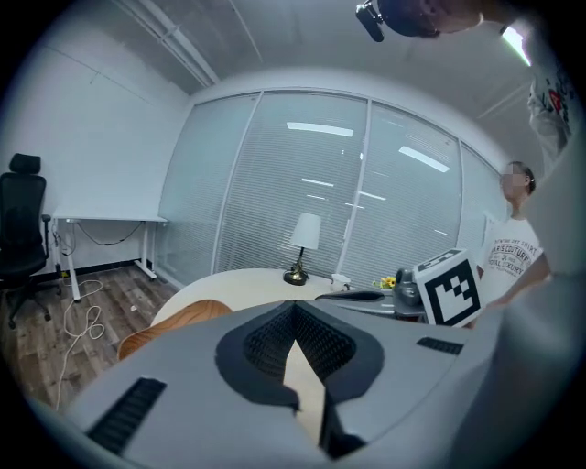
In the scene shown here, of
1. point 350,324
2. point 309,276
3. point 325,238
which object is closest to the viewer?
point 350,324

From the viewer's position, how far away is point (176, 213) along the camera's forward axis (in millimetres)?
1271

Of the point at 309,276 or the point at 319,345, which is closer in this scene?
the point at 319,345

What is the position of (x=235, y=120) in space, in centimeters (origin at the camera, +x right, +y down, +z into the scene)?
(-58.3, -117.4, 112.7)

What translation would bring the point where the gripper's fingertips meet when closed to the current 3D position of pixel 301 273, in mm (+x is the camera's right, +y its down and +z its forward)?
(45, 170, 659)

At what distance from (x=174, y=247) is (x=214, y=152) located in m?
1.136

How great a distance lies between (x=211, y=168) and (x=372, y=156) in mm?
1470

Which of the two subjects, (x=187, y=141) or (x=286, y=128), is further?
(x=187, y=141)

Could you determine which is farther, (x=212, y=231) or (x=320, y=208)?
(x=212, y=231)

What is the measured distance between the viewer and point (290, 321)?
0.098m

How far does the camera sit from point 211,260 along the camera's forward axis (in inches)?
47.43

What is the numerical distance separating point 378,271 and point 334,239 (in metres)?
0.438

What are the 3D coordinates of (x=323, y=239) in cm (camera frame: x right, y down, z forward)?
(23.8, 4.0, 103.9)

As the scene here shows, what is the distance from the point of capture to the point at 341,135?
977mm

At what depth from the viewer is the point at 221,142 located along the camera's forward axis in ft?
3.801

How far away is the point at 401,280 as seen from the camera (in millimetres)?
148

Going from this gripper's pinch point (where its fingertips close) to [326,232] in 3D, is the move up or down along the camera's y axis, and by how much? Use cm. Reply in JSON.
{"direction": "up", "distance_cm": 6.9}

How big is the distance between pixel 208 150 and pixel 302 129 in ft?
3.214

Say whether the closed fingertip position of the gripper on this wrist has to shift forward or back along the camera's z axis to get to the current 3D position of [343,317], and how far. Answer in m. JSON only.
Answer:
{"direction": "back", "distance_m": 0.032}

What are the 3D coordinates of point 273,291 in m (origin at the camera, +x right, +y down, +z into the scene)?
(-0.085, 0.256, 0.587)

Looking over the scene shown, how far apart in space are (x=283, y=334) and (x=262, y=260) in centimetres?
107.6

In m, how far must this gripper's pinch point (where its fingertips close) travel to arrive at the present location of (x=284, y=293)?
0.531

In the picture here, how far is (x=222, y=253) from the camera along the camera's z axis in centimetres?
119.4

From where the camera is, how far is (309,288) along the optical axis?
28.05 inches

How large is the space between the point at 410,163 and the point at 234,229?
1628 millimetres

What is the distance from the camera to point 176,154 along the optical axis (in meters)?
1.270

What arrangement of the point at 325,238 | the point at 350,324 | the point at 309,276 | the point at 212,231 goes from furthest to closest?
the point at 212,231 > the point at 325,238 > the point at 309,276 > the point at 350,324
